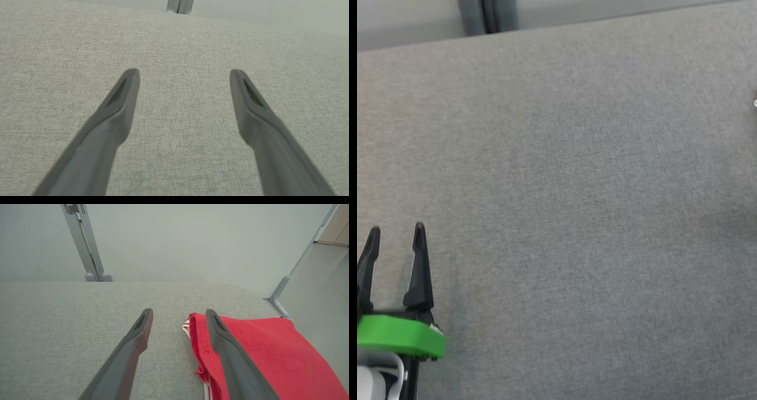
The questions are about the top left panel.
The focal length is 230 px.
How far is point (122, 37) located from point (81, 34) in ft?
0.153

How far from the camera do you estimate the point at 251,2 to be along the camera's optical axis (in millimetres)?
662

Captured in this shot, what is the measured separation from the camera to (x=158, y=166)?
0.166 m

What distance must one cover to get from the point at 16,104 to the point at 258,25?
1.210 feet

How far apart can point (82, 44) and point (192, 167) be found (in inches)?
6.77

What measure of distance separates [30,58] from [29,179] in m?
0.121

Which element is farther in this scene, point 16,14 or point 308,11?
point 308,11

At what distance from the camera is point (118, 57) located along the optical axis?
0.771 ft

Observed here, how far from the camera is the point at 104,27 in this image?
0.277 m

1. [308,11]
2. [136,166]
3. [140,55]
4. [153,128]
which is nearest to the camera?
[136,166]

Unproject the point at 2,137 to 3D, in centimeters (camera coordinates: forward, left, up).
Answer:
(15.9, 11.9, -2.7)

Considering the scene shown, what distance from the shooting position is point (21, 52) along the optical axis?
217 millimetres

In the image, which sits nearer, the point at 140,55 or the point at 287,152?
the point at 287,152

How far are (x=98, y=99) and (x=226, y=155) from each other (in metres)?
0.114

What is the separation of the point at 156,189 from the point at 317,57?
29.7 cm

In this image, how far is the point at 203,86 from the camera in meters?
0.227

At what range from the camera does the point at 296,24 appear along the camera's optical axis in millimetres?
748

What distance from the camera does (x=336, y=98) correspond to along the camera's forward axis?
255 mm

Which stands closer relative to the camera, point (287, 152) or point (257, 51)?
point (287, 152)

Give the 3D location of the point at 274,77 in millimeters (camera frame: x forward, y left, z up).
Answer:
(260, -117, 24)

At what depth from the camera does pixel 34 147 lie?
15.8 cm

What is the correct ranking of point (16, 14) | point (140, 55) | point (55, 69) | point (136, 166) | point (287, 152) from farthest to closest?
point (16, 14) → point (140, 55) → point (55, 69) → point (136, 166) → point (287, 152)

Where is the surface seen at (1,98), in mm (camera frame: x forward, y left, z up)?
(179, 138, 0)
